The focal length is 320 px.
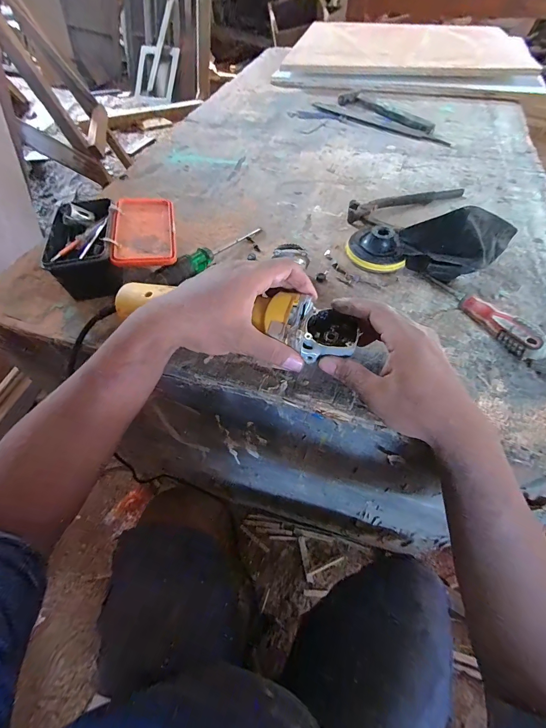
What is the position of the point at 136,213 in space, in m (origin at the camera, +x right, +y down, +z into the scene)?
(-0.195, -0.216, 0.455)

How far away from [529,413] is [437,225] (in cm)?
24.6

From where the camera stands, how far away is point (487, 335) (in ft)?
1.235

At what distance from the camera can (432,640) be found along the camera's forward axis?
20.18 inches

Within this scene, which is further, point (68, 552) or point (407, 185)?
point (68, 552)

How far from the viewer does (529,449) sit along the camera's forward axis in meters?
0.297

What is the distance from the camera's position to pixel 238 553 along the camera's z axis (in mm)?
893

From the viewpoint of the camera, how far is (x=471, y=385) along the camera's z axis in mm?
340

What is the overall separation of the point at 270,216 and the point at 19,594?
21.84 inches

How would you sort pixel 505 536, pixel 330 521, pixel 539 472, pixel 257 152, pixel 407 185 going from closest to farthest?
pixel 505 536 < pixel 539 472 < pixel 407 185 < pixel 257 152 < pixel 330 521

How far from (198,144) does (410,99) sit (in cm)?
57.4

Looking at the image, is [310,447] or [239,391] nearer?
[239,391]

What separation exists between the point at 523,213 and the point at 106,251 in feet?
2.112

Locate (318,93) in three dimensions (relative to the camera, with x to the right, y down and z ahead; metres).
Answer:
(0.127, -0.765, 0.900)

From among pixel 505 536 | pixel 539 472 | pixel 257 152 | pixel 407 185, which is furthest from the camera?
pixel 257 152

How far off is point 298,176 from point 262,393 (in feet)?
1.601

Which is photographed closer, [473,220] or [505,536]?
[505,536]

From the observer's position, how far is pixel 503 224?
1.354 feet

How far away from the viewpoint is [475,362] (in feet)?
1.168

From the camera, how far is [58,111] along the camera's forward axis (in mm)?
1346

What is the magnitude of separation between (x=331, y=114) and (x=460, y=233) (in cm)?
61.1

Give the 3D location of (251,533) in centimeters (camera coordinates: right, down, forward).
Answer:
(-6.2, 48.2, 90.6)

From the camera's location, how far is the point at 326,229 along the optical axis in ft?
1.692
